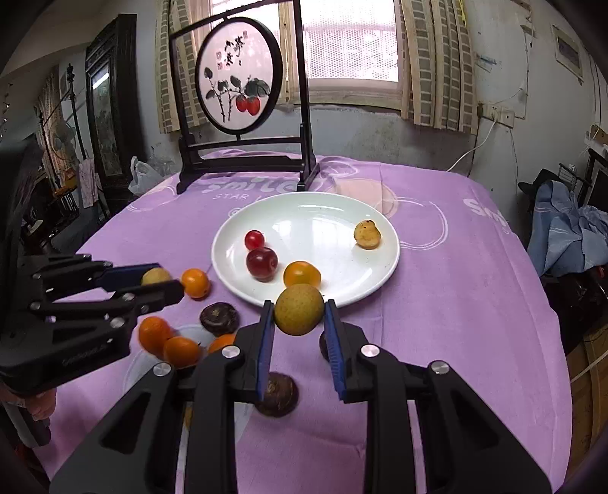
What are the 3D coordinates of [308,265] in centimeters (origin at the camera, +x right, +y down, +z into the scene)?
(0.8, 1.9, 25.7)

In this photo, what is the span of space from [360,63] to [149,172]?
3.954 ft

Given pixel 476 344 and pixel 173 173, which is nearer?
pixel 476 344

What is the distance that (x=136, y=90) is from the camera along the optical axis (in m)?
1.027

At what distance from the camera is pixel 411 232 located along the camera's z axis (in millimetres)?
340

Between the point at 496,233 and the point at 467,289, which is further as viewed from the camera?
the point at 496,233

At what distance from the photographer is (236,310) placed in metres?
0.261

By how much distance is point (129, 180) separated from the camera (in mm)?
1232

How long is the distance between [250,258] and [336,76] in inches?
41.58

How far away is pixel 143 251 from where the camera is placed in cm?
35.8

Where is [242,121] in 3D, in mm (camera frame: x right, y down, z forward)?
(-133, -288, 463)

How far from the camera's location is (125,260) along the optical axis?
34.2cm

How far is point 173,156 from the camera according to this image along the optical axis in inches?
51.80

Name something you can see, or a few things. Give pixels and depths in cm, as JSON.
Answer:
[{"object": "plate", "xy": [384, 274], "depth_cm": 25.3}]

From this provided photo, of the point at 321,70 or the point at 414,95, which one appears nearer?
the point at 414,95

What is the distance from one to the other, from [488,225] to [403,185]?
200 mm

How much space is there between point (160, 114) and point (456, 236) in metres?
1.417

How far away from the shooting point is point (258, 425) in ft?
0.520
